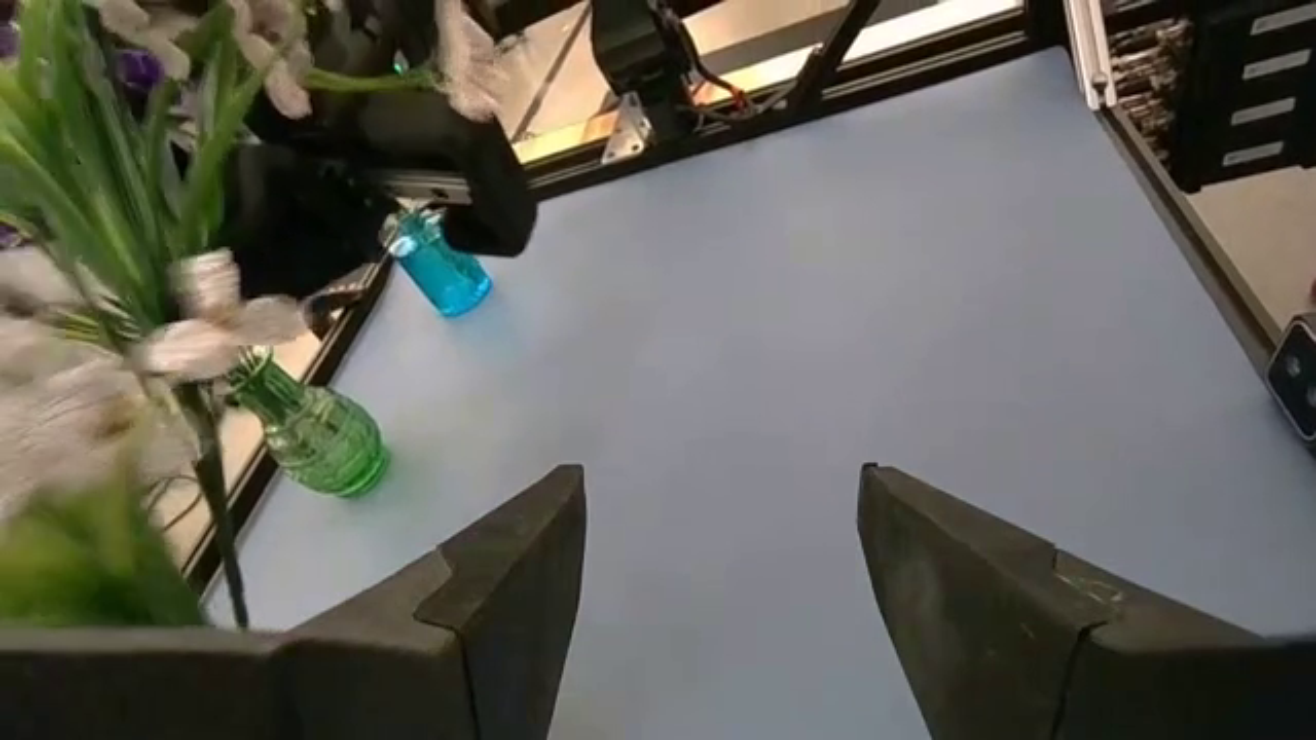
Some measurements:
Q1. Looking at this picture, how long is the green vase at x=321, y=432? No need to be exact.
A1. 13 centimeters

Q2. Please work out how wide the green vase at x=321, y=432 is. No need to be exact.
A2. 7 centimeters

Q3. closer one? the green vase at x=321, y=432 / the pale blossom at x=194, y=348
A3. the pale blossom

